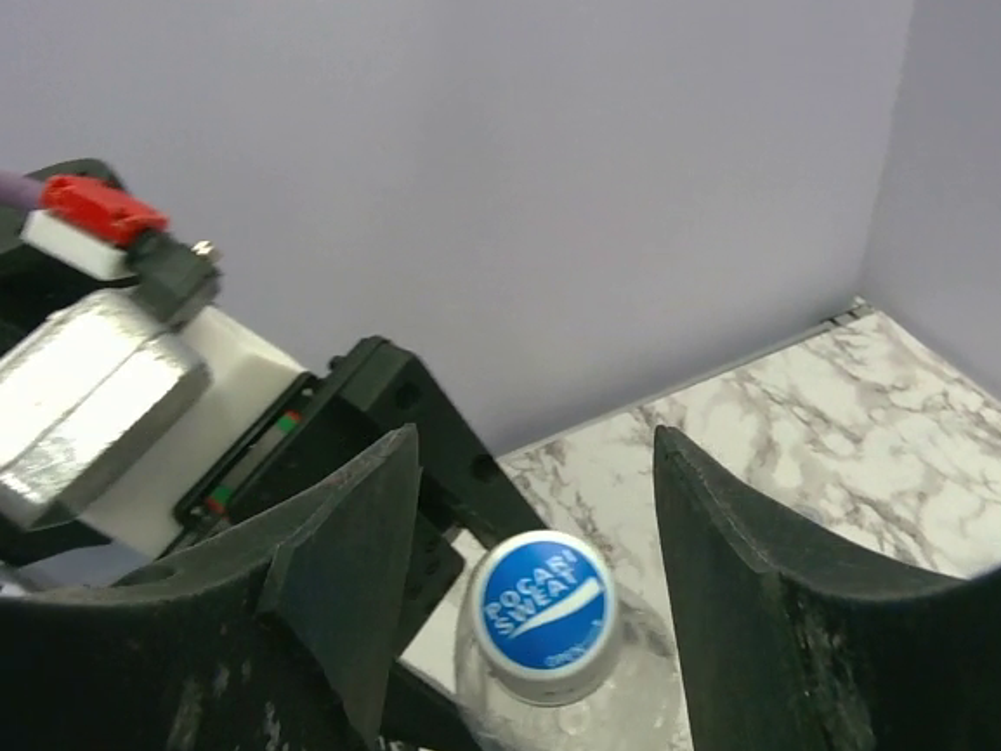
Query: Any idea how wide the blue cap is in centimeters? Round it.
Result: 3
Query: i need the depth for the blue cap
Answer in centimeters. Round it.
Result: 13
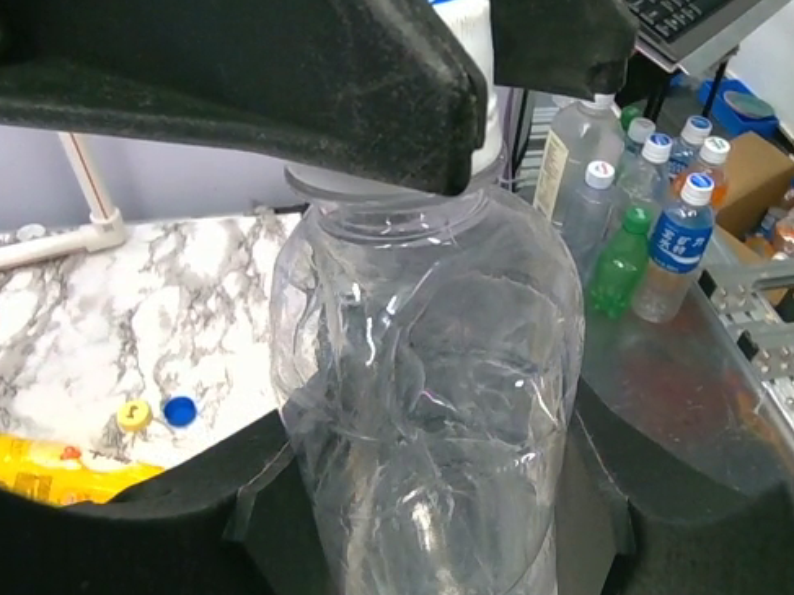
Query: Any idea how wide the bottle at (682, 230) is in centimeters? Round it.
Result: 6
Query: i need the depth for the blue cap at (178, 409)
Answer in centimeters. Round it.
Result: 66
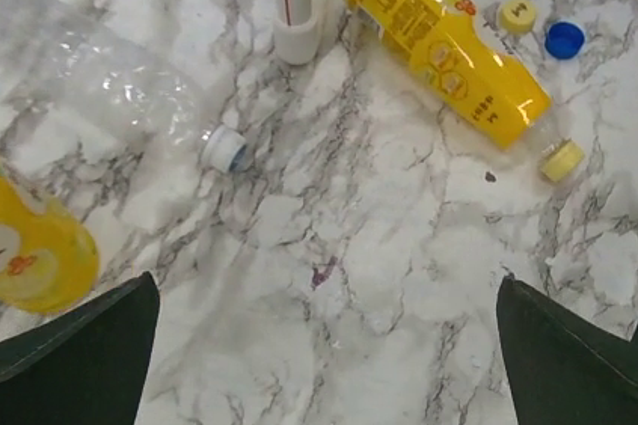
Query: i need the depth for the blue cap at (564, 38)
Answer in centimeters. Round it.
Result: 49
